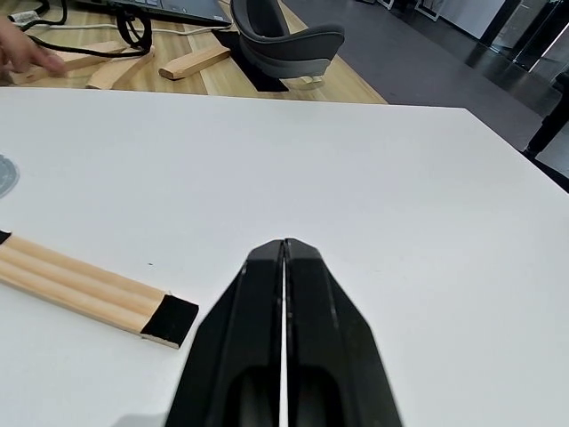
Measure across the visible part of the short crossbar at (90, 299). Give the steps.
Physical size ≈ 2.6 cm
Edges: (85, 315), (102, 270)
Size in the image = √((102 − 85)² + (315 − 270)²) = 48 px
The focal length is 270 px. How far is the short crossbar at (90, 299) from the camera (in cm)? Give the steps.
Depth = focal length × physical size / size in the image = 270 × 2.6 / 48 = 14.6 cm
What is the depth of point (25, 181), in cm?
18.6
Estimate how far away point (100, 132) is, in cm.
23.3
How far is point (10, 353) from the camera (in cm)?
12.5
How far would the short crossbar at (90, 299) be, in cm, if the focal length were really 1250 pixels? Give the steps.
Depth = focal length × physical size / size in the image = 1250 × 2.6 / 48 = 67.7 cm
